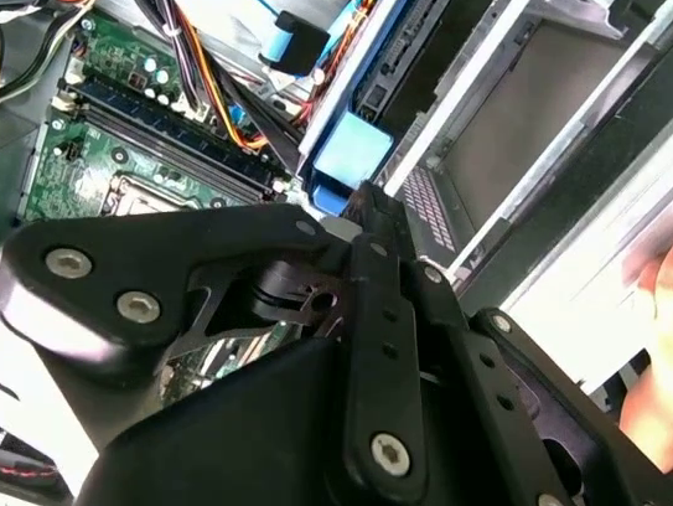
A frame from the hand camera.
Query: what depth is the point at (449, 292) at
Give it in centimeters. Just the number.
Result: 12.3
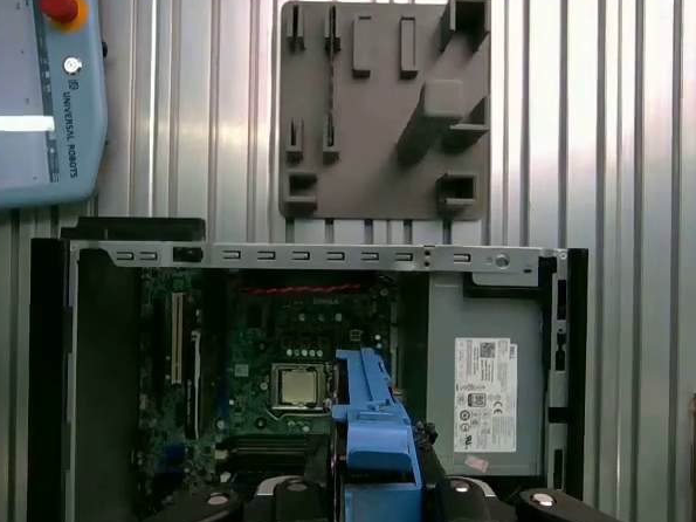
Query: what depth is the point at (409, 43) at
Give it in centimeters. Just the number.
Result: 45.8
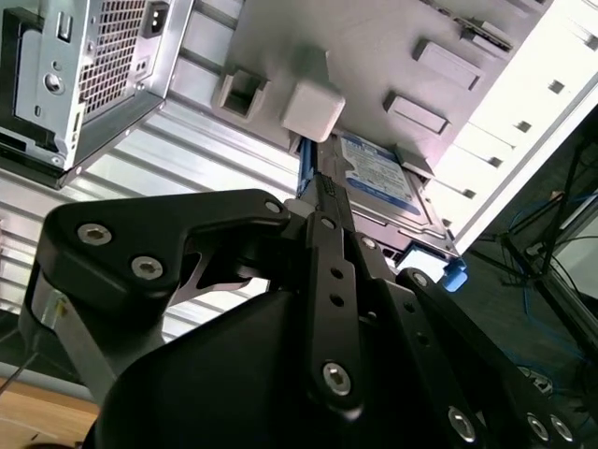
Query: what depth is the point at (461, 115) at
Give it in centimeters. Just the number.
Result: 33.0
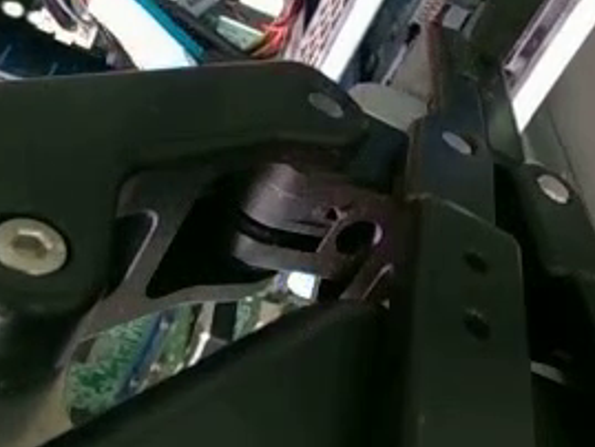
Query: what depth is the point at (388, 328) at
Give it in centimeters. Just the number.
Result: 8.6
